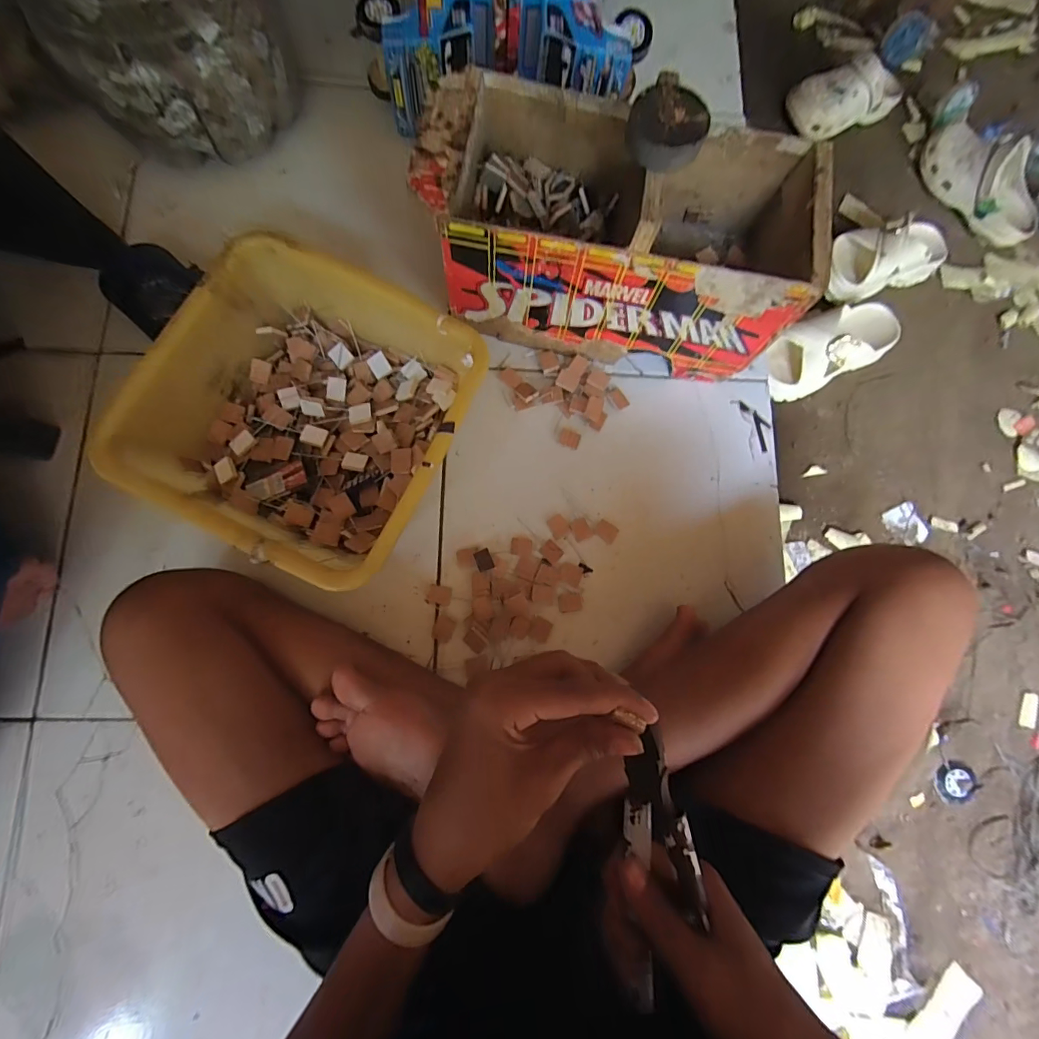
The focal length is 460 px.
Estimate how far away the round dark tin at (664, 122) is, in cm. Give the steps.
Edge pixels: (698, 95), (634, 159)
Physical size ≈ 7.2 cm
Size in the image = √((698 − 634)² + (159 − 95)²) = 91 px
Depth = focal length × physical size / size in the image = 460 × 7.2 / 91 = 36.4 cm
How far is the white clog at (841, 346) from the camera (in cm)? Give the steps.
Edge pixels: (767, 383), (897, 318)
Physical size ≈ 21.5 cm
Size in the image = √((897 − 767)² + (383 − 318)²) = 145 px
Depth = focal length × physical size / size in the image = 460 × 21.5 / 145 = 68.2 cm
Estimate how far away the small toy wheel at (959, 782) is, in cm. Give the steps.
Edge pixels: (933, 783), (978, 783)
Physical size ≈ 5.8 cm
Size in the image = 978 − 933 = 45 px
Depth = focal length × physical size / size in the image = 460 × 5.8 / 45 = 59.3 cm
